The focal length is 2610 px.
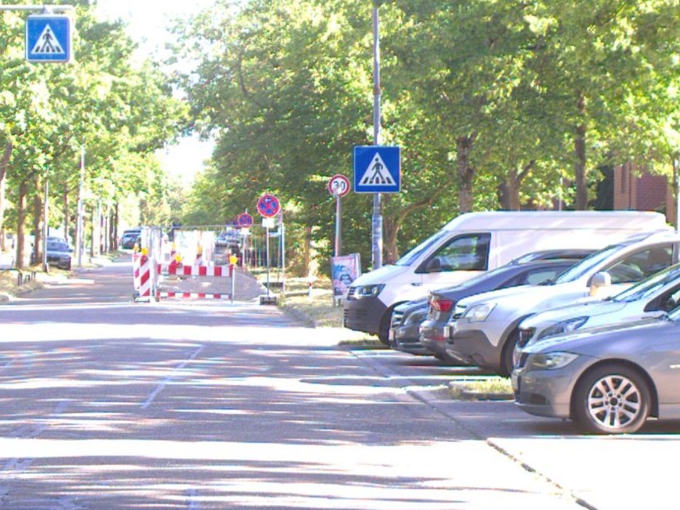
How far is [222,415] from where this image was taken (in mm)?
23435

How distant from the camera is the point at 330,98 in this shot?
7703cm

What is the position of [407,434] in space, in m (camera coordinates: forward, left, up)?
(21.63, -0.56, -1.48)

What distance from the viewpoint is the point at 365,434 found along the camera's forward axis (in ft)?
69.6

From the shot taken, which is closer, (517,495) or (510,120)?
(517,495)

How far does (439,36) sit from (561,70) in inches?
97.3

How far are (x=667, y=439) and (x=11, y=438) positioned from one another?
17.4ft

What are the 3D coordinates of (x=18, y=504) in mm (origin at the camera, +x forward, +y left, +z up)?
(15355, 1898, -1465)

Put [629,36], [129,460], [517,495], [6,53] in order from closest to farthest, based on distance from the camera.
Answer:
[517,495] < [129,460] < [629,36] < [6,53]

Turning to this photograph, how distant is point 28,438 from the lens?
68.1 ft

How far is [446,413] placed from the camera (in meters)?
24.3

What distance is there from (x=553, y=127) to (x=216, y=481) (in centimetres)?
3444

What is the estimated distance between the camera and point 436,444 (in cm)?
2050

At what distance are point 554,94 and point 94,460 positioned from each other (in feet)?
114

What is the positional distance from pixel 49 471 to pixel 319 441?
3.45 meters

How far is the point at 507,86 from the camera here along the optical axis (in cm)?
5071

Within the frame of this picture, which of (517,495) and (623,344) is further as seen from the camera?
(623,344)

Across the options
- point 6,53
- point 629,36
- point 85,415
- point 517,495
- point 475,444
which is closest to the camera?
point 517,495

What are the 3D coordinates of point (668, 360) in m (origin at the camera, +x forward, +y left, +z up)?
(21.77, -2.72, -0.87)

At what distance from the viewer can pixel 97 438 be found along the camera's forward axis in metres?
20.7

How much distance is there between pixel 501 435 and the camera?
850 inches

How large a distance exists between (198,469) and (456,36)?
3387cm

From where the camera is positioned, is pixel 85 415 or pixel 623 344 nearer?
pixel 623 344
